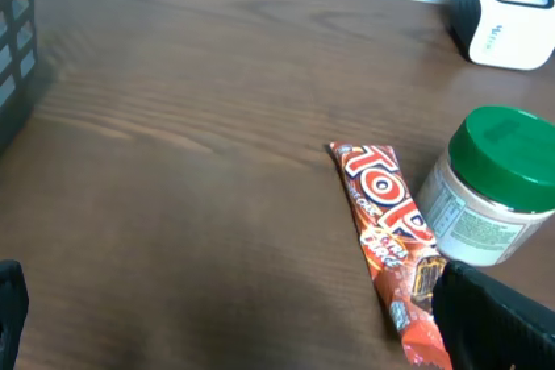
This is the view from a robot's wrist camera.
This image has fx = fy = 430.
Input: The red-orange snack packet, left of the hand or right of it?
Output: Right.
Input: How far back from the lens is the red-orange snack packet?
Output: Approximately 9.6 in.
